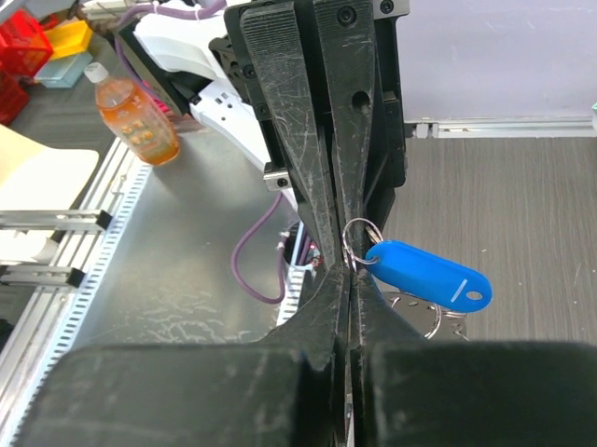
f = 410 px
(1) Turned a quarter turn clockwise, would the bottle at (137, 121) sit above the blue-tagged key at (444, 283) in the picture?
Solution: Yes
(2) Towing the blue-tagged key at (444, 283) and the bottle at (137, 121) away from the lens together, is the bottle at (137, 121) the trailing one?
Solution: No
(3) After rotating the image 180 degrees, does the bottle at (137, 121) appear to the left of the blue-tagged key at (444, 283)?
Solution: No
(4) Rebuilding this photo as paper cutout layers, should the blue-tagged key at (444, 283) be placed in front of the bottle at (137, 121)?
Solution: Yes
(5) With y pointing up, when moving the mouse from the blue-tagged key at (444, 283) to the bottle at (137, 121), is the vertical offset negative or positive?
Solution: Positive
